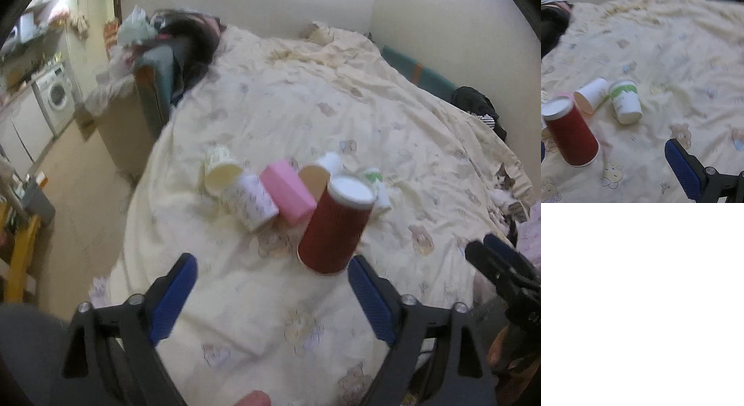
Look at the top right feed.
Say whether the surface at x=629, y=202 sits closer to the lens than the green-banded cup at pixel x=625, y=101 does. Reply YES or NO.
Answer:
YES
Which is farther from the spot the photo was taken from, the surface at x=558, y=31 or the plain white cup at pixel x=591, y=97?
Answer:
surface at x=558, y=31
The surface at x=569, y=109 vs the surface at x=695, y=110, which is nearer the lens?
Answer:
surface at x=569, y=109
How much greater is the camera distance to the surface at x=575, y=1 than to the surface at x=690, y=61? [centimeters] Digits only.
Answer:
79
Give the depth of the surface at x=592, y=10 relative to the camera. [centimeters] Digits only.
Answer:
102
